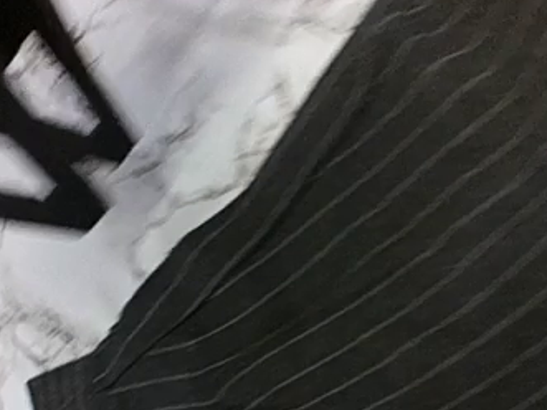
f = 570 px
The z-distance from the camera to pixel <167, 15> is ten inches.
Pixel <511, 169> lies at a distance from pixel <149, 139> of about six inches.
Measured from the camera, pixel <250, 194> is eight inches away.
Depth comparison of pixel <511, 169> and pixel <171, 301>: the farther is pixel <171, 301>.
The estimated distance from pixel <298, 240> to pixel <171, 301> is two inches.
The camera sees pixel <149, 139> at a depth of ten inches.
